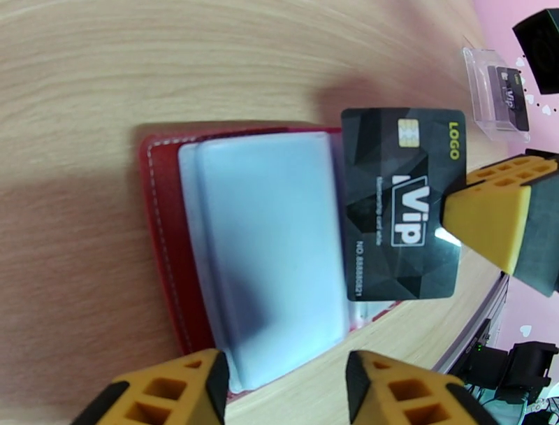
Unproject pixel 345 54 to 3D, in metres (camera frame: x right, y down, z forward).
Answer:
(0.033, -0.087, 0.136)

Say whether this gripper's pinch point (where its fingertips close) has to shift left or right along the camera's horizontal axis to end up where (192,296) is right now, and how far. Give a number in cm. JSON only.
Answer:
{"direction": "left", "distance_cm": 3.2}

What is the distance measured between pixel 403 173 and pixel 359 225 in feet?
0.092

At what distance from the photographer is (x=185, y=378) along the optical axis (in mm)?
68

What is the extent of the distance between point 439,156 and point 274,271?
0.080 metres

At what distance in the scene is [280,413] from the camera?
4.91 inches

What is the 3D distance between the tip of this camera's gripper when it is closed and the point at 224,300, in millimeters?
30

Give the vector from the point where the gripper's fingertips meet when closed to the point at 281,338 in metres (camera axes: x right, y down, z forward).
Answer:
(-0.003, -0.002, 0.017)

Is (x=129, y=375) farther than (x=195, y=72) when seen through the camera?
No

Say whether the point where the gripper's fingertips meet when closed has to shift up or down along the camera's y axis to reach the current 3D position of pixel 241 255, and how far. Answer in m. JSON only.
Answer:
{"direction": "up", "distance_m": 0.036}

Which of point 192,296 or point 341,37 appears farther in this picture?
point 341,37

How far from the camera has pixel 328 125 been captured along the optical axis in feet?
0.428

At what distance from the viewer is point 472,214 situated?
0.096 m

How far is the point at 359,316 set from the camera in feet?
0.452

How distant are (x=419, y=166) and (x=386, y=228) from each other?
1.17 inches

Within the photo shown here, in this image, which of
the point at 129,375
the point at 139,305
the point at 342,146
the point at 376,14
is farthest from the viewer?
the point at 376,14

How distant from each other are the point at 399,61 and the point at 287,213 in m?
0.147

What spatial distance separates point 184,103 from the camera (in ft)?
0.299

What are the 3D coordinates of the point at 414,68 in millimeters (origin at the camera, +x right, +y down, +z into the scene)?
(98, -112, 181)

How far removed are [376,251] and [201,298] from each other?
2.86 inches

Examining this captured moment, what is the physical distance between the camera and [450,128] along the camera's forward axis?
10.3 cm

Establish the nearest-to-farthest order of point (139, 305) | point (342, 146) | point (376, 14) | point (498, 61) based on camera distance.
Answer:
1. point (139, 305)
2. point (342, 146)
3. point (376, 14)
4. point (498, 61)

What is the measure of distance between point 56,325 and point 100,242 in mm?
34

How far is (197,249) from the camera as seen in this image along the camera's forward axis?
0.088 m

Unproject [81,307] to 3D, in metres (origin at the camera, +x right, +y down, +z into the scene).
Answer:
(-0.065, 0.029, 0.074)

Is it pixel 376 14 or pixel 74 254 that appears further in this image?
pixel 376 14

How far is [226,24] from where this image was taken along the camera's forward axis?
0.096 m
